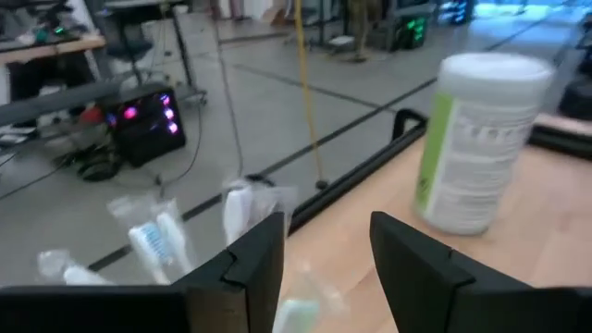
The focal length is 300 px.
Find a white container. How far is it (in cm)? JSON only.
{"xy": [494, 84], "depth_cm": 29.2}
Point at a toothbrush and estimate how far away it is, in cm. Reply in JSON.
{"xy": [179, 243], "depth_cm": 20.1}
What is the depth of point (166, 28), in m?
3.26
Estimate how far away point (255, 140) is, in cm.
239.3
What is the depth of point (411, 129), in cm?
61.8
